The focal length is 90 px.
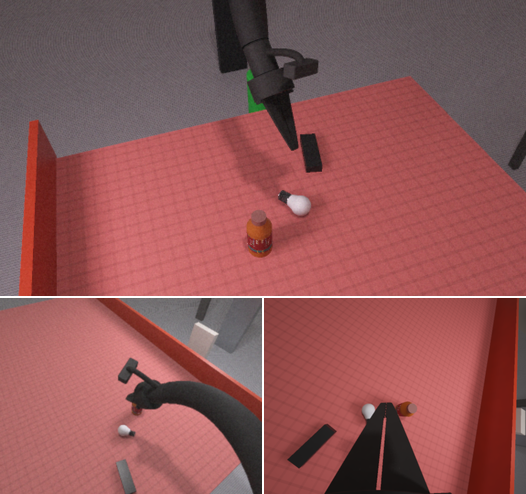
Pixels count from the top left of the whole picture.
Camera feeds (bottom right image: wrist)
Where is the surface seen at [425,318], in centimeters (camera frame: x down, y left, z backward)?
(-44.9, -17.8, -52.7)

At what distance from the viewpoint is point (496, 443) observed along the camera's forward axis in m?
0.379

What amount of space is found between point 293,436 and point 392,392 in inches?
13.40

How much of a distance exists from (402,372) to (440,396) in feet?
0.720

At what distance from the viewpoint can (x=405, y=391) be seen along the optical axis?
40.0cm

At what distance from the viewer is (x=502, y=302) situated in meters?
0.747

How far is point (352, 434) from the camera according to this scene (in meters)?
0.314

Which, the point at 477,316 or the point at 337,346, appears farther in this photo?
the point at 477,316

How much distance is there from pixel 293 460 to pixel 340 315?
21.10 inches

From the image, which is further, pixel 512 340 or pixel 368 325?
pixel 512 340

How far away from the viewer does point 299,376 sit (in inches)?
12.02

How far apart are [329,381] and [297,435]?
7.38 inches

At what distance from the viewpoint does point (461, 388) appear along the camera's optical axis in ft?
1.627

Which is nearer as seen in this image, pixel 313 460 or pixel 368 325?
pixel 313 460

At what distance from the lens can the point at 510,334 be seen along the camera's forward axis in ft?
1.828

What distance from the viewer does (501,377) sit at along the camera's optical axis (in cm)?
48.4

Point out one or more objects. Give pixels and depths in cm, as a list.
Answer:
- bottle (406, 409): 28.7 cm
- block (312, 446): 26.2 cm
- bulb (368, 411): 30.1 cm

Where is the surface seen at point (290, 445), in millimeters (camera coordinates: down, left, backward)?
(144, 304, -267)
